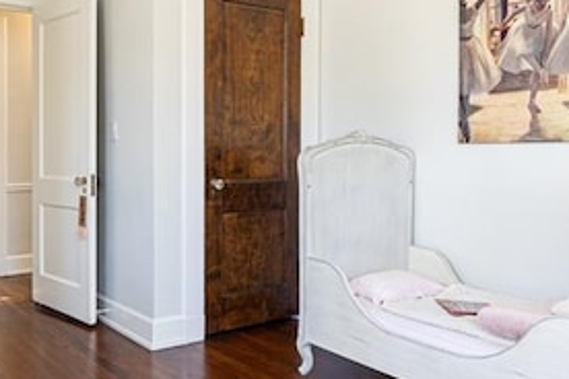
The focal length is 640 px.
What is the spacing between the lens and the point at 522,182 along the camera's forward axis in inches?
122

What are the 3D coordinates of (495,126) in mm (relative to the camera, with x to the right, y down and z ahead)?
(984, -307, 3175)

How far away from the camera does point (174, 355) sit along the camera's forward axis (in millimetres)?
3397

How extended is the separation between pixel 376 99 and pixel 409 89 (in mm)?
244

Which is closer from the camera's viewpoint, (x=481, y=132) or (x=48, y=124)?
(x=481, y=132)

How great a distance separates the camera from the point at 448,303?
9.38 ft

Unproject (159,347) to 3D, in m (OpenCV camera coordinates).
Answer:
(-0.70, 0.86, 3.48)

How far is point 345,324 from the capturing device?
2.89 m

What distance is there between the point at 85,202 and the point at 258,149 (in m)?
1.11

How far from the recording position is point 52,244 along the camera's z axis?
4.15m

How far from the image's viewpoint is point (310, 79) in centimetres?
411

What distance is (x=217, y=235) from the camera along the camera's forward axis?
3736mm

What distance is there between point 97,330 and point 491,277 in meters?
2.22

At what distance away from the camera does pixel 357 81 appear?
389cm

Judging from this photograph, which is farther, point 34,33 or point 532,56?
point 34,33

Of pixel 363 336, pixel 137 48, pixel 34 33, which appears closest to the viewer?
pixel 363 336

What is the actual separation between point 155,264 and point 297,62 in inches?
61.2

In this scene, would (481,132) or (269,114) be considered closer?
(481,132)

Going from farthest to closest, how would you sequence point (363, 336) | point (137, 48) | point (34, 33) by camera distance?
point (34, 33) → point (137, 48) → point (363, 336)

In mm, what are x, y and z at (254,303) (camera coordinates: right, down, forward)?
(-202, 696, 3951)

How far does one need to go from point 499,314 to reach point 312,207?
960 mm

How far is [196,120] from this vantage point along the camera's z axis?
3.61 meters

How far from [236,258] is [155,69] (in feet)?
4.02
